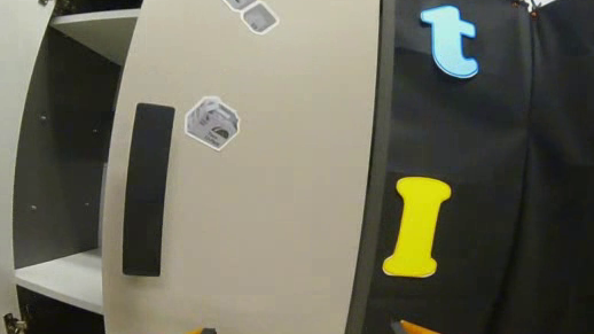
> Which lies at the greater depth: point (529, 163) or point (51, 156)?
My answer is point (529, 163).
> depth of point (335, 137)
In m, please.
Around 0.373 meters.
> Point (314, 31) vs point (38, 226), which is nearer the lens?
Point (314, 31).
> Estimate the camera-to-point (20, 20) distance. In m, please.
0.371 meters or so.
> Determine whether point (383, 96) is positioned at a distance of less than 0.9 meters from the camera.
Yes.
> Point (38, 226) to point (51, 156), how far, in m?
Somewhere around 0.133 meters.
